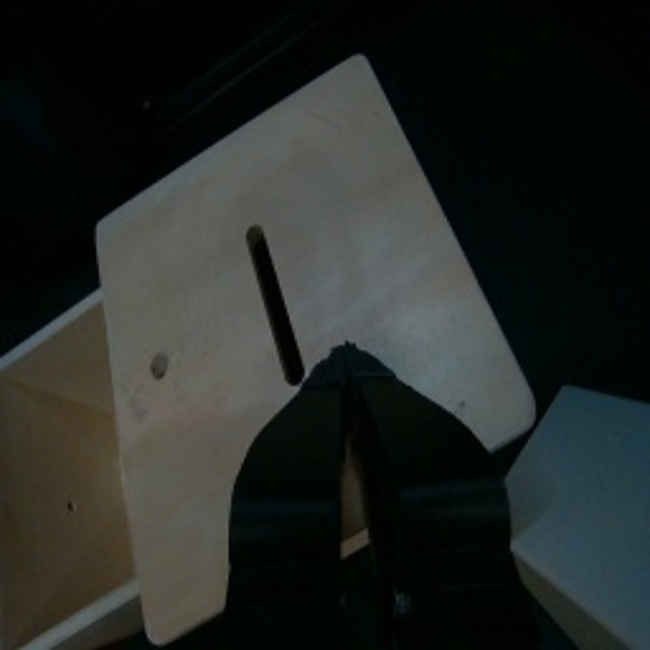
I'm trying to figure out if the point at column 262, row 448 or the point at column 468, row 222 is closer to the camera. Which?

The point at column 262, row 448

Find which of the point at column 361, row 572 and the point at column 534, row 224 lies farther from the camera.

The point at column 534, row 224

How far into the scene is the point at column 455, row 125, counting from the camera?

Around 0.305 meters

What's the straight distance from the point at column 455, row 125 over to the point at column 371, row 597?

Around 0.254 meters

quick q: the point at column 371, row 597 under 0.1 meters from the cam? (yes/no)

No

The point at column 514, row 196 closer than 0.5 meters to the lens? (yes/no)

Yes

